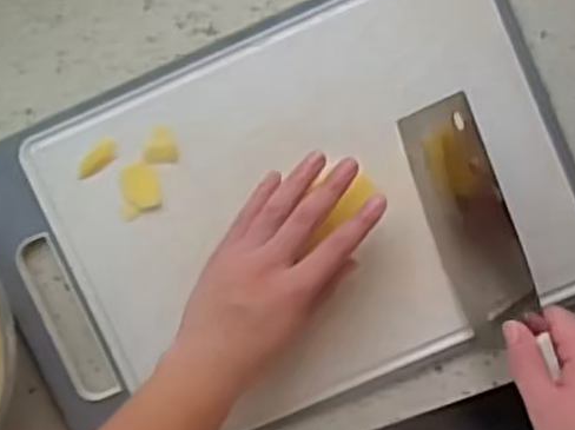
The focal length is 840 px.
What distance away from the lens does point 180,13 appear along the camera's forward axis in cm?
62.1

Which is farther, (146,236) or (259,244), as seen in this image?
(146,236)

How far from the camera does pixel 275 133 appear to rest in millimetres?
626

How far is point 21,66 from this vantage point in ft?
2.06

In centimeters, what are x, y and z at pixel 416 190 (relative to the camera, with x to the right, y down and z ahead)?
(9.5, -1.8, 62.5)

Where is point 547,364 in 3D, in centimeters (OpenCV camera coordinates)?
(16.8, 9.7, 54.9)

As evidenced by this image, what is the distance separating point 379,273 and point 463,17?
0.20 m

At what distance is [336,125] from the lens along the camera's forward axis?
0.62m

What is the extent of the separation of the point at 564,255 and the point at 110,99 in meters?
0.36

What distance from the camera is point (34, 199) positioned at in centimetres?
62.5

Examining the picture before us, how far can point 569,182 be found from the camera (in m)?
0.63

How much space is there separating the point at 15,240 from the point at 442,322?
1.072 feet

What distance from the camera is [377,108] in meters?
0.62

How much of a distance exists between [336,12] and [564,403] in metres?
0.31

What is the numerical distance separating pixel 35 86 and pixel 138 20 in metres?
0.09

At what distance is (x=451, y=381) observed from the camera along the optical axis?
0.65 m

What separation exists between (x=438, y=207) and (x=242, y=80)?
0.562 feet

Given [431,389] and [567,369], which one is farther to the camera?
[431,389]

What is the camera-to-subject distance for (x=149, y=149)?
2.046 ft

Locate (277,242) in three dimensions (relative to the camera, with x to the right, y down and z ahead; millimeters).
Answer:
(-7, 18, 566)

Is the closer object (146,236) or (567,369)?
(567,369)
